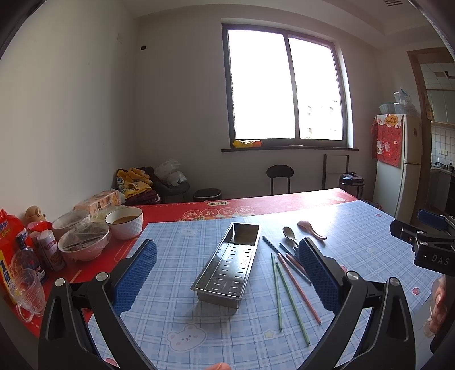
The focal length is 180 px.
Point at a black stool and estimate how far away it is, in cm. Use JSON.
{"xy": [204, 194], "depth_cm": 141.7}
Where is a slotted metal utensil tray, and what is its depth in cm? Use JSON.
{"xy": [220, 284], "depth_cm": 34.0}
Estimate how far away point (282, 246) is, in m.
0.450
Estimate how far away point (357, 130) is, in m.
1.524
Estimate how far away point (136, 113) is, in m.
1.347
